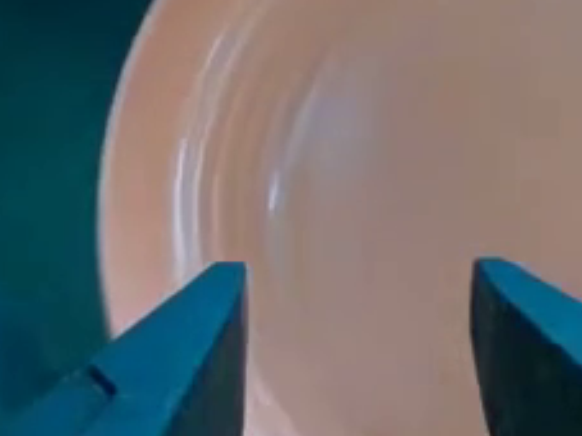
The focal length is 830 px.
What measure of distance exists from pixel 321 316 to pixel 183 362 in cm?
14.9

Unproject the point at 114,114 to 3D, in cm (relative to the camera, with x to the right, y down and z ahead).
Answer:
(-4.7, -2.8, 21.8)

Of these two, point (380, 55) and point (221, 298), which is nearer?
point (221, 298)

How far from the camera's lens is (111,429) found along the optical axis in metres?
0.064

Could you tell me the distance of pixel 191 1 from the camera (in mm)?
229

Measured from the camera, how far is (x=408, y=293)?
0.223 m

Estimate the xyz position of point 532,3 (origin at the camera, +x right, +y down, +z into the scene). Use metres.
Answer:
(0.070, -0.063, 0.239)

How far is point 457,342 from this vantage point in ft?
0.714

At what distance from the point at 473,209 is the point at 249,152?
0.063 metres

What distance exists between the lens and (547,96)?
0.233 metres

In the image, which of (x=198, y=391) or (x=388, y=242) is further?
(x=388, y=242)

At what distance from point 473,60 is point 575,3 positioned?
3.4 centimetres

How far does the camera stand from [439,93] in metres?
0.237

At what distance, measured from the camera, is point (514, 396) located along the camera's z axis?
92 mm

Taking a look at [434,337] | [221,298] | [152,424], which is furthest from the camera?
[434,337]

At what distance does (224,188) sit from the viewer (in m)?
0.229

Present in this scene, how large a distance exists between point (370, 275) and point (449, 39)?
73mm

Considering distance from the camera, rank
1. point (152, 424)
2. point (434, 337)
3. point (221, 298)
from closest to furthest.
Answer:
point (152, 424)
point (221, 298)
point (434, 337)

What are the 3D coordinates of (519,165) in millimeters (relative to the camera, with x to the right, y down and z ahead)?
(62, -15, 228)

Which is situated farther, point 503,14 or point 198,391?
point 503,14

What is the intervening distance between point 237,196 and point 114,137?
0.037m

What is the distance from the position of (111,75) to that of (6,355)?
0.298 ft

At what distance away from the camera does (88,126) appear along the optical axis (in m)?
0.259
